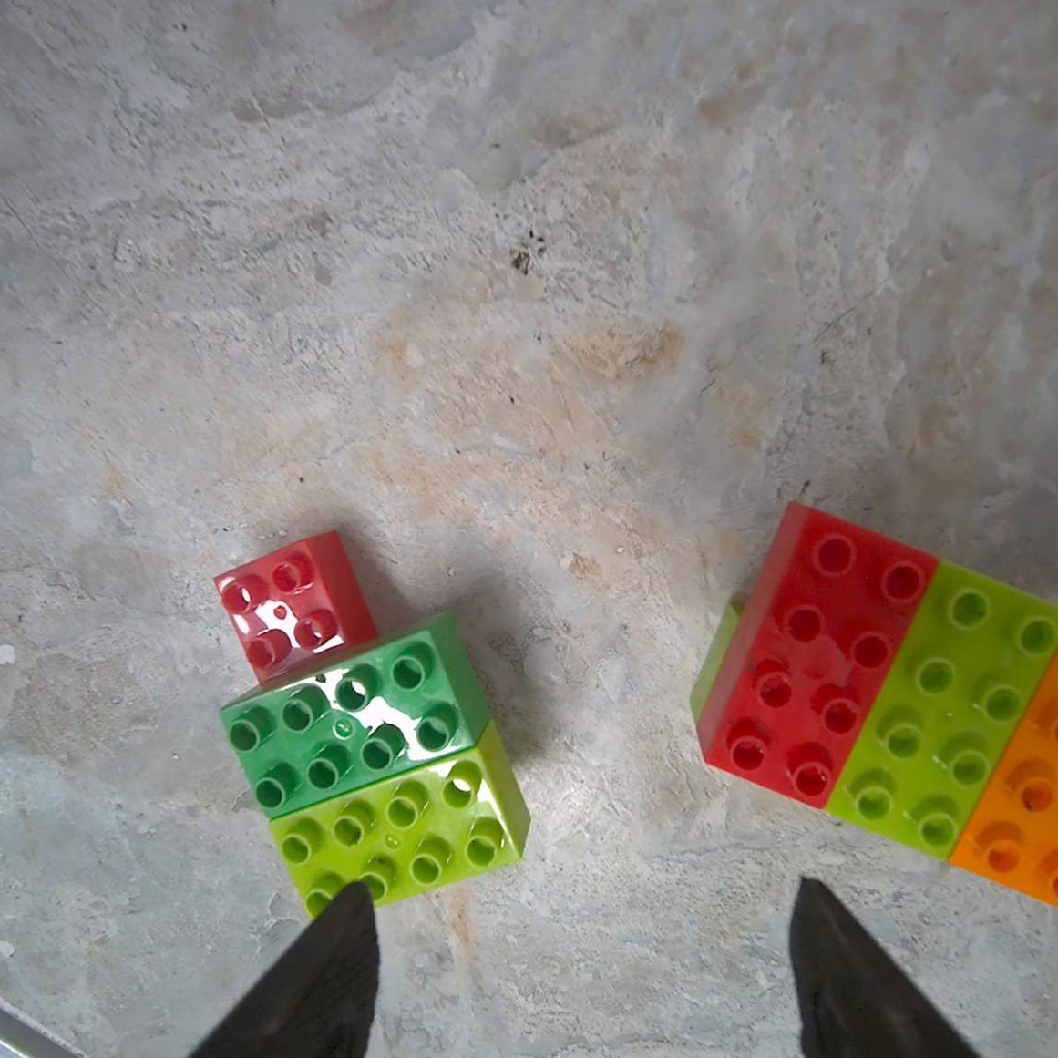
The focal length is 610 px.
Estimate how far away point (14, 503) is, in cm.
20.7
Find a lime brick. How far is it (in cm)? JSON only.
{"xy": [434, 824], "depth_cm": 16.5}
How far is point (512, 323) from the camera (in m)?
0.18
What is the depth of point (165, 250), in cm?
19.1
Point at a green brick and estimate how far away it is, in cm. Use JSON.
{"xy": [980, 641], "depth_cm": 14.2}
